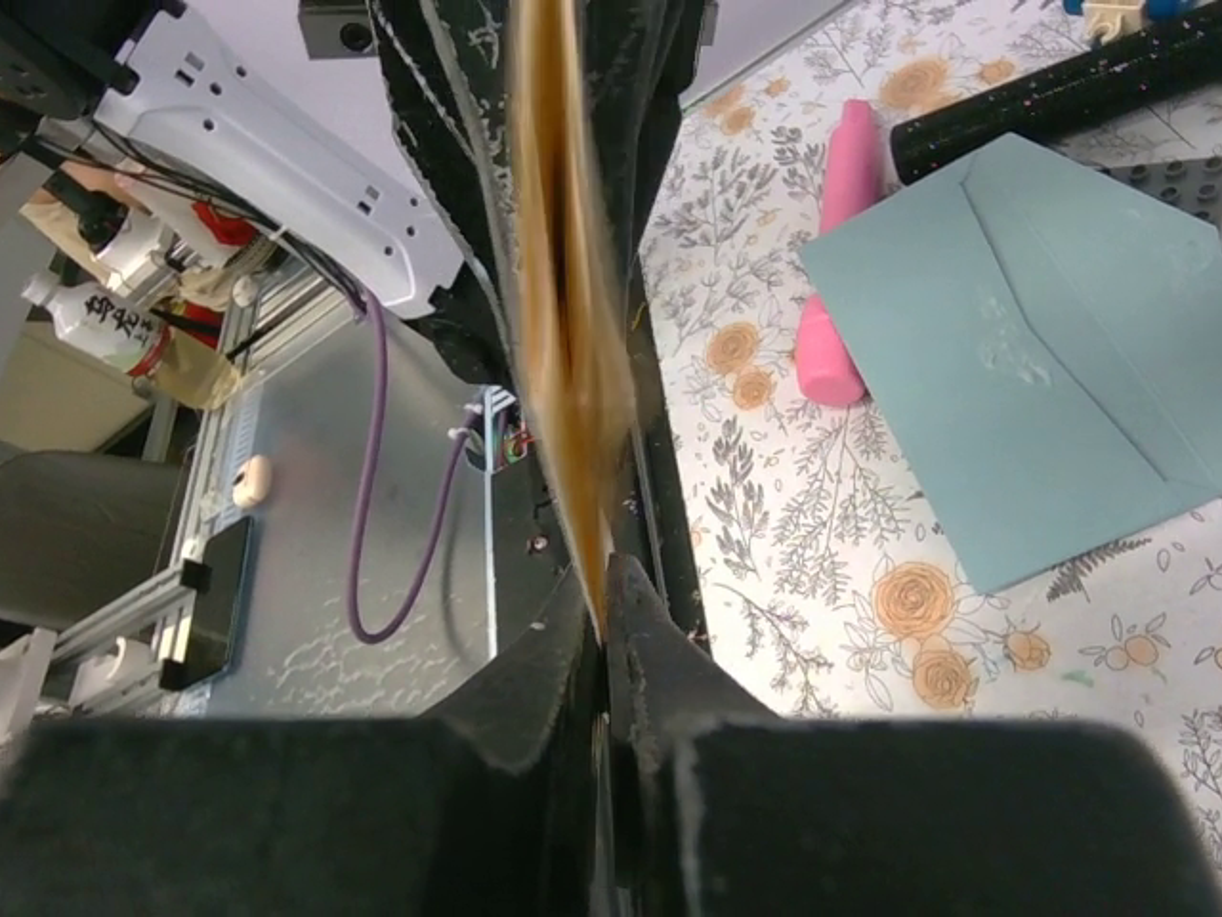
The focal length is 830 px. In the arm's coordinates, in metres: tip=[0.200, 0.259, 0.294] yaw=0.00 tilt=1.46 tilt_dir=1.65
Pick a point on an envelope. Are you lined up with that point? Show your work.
Envelope: at (1028, 291)
Going straight down, the gripper lands at: (997, 807)
Error right in the picture ≈ 0.077 m
Error up in the picture ≈ 0.231 m
Picture right, in the arm's axes = (cos(yaw), sin(yaw)) = (cos(0.00), sin(0.00)) = (1.000, 0.000)
Picture up, in the arm's axes = (-sin(yaw), cos(yaw)) = (0.000, 1.000)
Move = error right × picture right + error up × picture up = 0.077 × (1.000, 0.000) + 0.231 × (0.000, 1.000) = (0.077, 0.231) m
Target = tip + move = (0.200, 0.259) + (0.077, 0.231) = (0.277, 0.490) m
Length of the move = √(0.077² + 0.231²) = 0.243 m
Lined up (within 0.02 m)? 0.243 ≥ 0.02, so no
